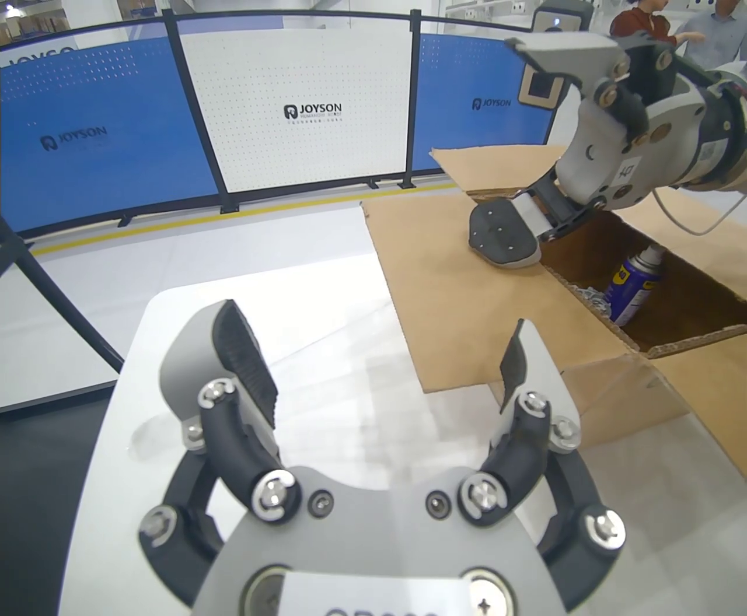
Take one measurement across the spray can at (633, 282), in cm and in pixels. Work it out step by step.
True size ≈ 4.6 cm
Edges: (617, 270), (649, 294)
Apparent size = sqrt((649 - 617)^2 + (294 - 270)^2) = 40 px
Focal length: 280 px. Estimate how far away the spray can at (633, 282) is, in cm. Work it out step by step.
Depth = focal length * true size / apparent size = 280 * 4.6 / 40 = 32.2 cm
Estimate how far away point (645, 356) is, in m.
0.144
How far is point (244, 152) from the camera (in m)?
1.905
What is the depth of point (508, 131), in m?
2.488
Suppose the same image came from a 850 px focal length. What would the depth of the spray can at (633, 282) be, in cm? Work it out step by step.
Depth = focal length * true size / apparent size = 850 * 4.6 / 40 = 97.7 cm
